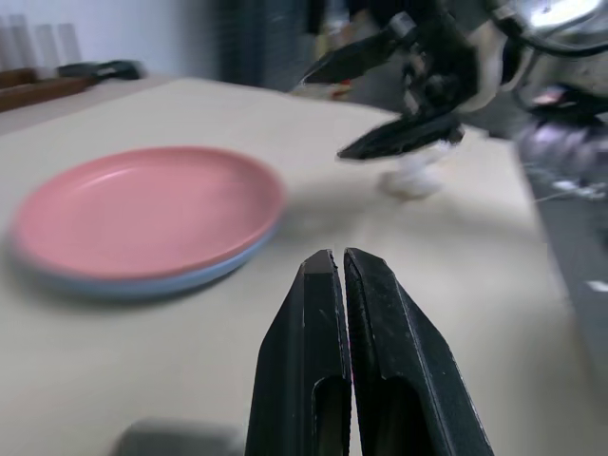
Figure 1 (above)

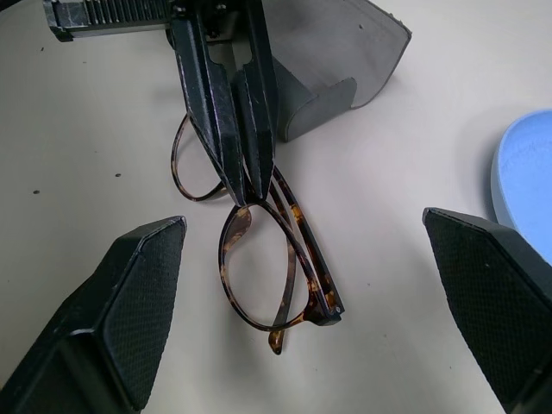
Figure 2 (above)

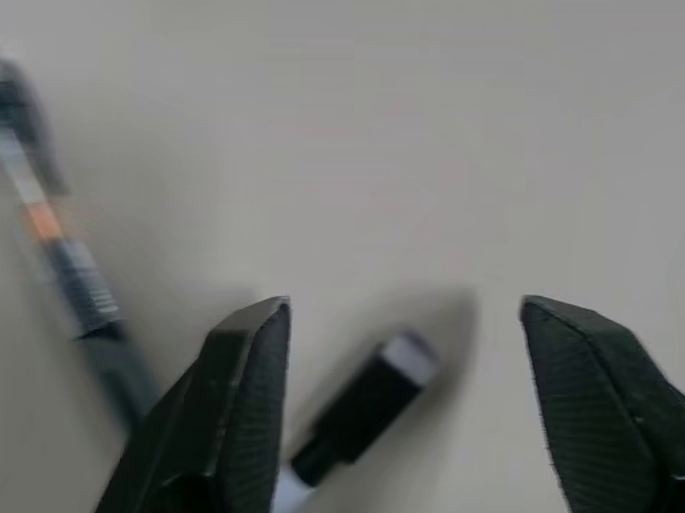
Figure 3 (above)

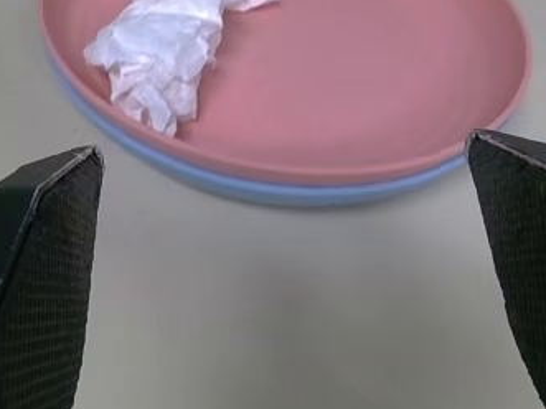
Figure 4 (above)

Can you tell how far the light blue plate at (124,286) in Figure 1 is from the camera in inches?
approximately 9.1 inches
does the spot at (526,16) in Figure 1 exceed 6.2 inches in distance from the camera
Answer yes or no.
yes
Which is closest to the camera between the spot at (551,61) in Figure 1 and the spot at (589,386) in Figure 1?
the spot at (589,386) in Figure 1
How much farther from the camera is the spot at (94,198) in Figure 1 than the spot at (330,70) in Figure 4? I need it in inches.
2.2 inches
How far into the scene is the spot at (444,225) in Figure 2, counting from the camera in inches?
approximately 3.6 inches
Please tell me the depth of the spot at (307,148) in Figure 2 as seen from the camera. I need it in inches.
approximately 8.1 inches
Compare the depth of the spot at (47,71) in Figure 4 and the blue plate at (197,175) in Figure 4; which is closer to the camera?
the blue plate at (197,175) in Figure 4
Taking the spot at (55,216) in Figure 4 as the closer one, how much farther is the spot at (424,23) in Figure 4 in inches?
approximately 8.9 inches
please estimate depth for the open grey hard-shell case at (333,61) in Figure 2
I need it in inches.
approximately 9.5 inches
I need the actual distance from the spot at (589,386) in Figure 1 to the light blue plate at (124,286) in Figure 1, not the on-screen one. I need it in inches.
approximately 11.2 inches
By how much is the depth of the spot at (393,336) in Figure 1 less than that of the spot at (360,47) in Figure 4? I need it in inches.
8.8 inches
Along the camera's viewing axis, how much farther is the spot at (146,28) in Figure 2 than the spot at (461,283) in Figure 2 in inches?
approximately 1.7 inches
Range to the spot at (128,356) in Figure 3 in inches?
approximately 5.0 inches
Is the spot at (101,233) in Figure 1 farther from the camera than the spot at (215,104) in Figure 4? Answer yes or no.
yes
